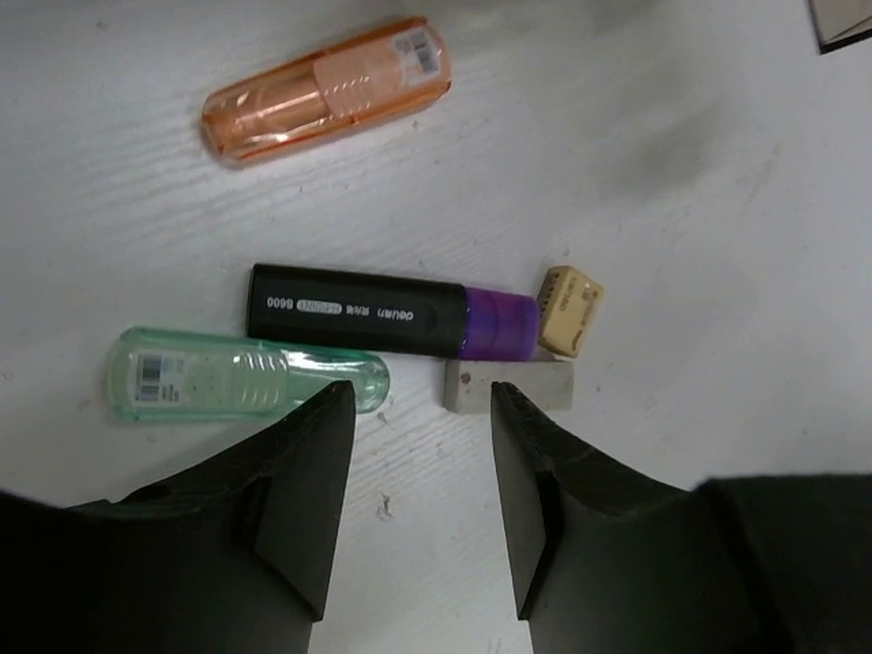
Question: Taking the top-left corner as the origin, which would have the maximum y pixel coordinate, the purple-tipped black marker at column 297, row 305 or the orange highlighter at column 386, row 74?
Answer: The purple-tipped black marker.

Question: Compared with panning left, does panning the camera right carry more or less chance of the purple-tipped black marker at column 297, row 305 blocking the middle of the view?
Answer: Less.

